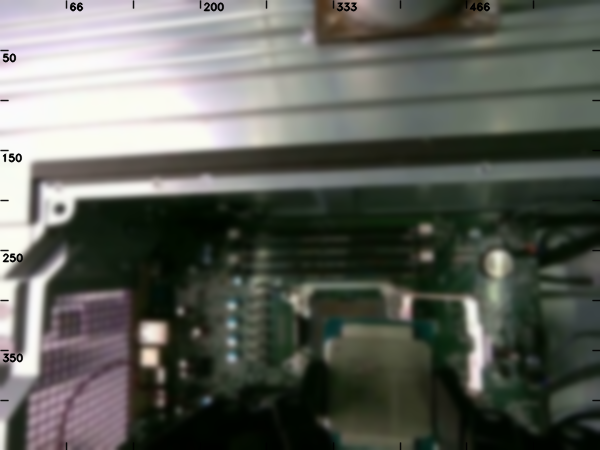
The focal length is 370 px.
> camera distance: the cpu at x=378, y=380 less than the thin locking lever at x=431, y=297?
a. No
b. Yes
b. Yes
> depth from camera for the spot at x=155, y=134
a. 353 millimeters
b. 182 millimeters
a. 353 millimeters
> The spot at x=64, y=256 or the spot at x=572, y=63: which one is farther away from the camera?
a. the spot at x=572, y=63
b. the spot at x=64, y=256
a. the spot at x=572, y=63
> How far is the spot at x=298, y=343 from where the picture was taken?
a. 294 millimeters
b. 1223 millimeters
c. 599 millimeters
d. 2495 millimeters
a. 294 millimeters
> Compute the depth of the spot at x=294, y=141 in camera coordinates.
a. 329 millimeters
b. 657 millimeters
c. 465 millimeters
a. 329 millimeters
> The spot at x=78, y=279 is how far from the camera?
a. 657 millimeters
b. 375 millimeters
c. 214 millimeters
c. 214 millimeters
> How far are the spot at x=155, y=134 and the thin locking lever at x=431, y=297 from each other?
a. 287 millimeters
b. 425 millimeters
a. 287 millimeters
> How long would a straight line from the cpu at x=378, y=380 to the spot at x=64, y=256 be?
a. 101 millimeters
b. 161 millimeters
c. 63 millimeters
b. 161 millimeters
